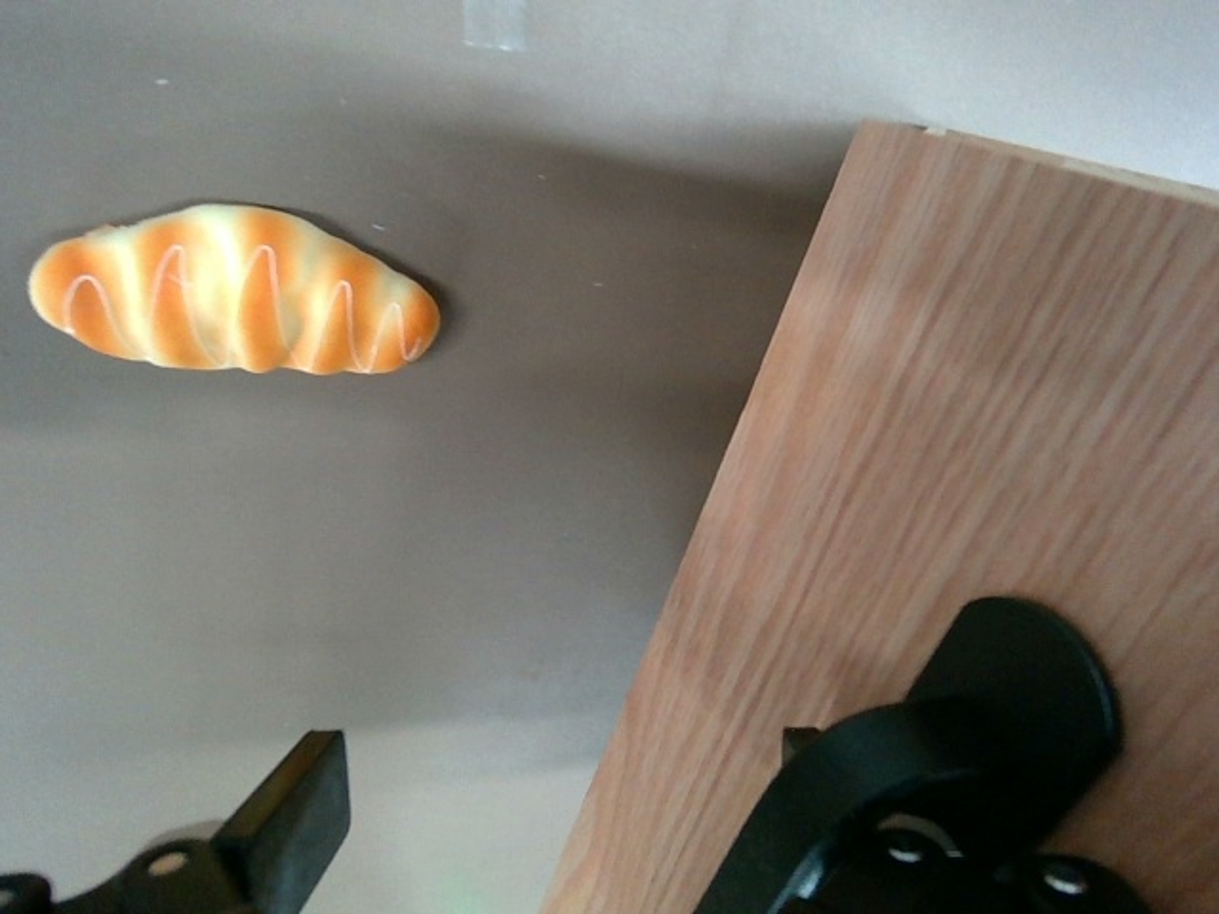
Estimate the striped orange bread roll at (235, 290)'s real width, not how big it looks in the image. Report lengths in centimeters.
roughly 5.9 cm
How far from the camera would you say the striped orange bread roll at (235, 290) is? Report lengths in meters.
roughly 0.260 m
